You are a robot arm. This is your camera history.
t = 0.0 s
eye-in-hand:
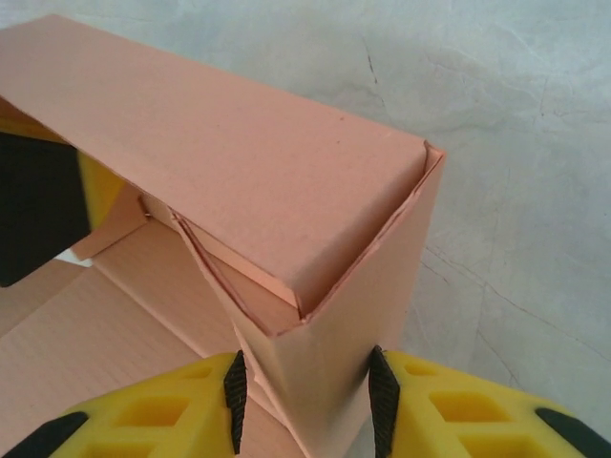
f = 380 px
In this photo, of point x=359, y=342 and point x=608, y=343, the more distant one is point x=608, y=343.
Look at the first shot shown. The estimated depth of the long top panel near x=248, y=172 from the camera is 6 cm.
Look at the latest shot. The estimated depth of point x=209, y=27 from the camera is 24 cm.
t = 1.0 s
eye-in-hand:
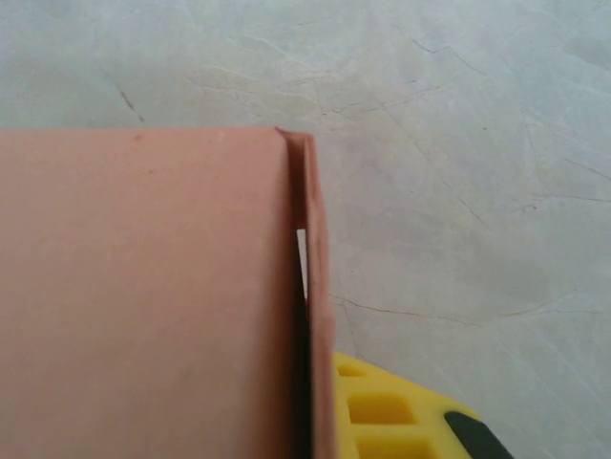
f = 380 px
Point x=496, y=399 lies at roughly 12 cm from the camera.
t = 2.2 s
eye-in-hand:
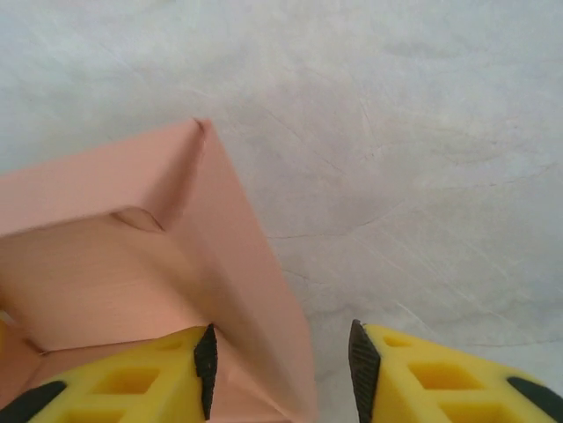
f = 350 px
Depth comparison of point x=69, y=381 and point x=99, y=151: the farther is point x=99, y=151.
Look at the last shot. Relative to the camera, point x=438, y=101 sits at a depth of 19 cm.
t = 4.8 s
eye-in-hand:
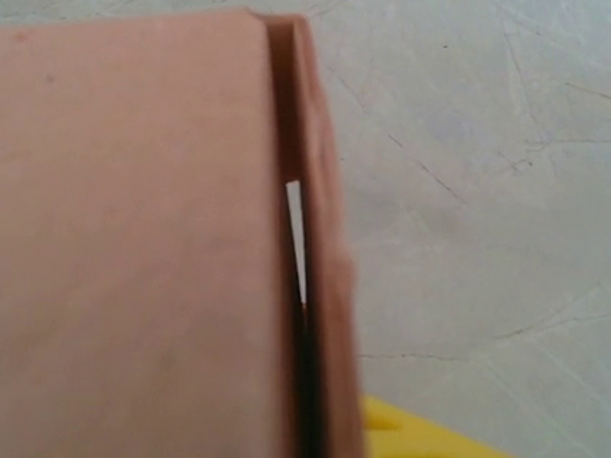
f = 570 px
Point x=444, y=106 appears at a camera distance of 13 cm.
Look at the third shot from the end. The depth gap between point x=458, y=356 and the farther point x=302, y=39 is 3 cm.
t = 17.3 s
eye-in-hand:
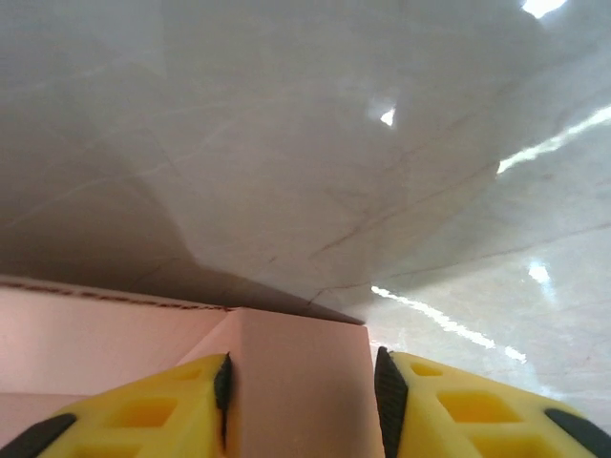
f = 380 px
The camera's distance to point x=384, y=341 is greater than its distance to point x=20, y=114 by 6 cm.
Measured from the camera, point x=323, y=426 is 8 cm away.
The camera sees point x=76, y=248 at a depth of 9 cm.
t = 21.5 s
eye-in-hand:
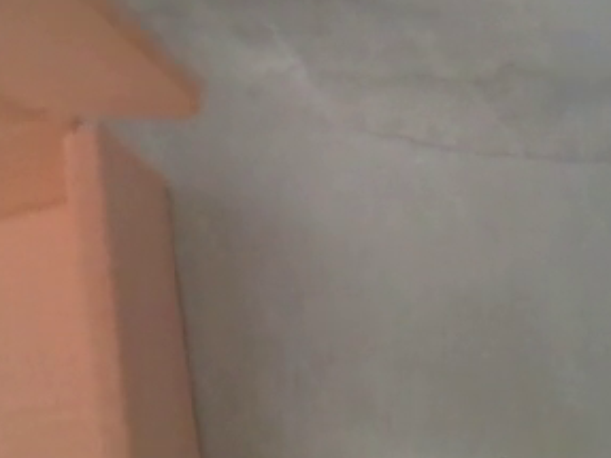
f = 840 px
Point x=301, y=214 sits 17 cm from the camera.
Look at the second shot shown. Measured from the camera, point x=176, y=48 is 16 cm away.
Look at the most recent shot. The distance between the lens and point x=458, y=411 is 16 cm.
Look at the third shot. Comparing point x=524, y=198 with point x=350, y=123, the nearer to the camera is point x=524, y=198.
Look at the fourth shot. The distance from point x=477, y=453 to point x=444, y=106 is 8 cm.
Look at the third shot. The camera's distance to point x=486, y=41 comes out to 20 cm.
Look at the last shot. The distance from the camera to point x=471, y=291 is 16 cm.
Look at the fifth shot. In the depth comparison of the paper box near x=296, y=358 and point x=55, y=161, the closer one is point x=55, y=161.
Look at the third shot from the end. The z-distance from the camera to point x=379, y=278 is 12 cm.
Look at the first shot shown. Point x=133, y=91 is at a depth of 8 cm.
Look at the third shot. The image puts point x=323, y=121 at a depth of 20 cm.
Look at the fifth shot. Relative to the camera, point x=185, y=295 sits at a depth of 10 cm.
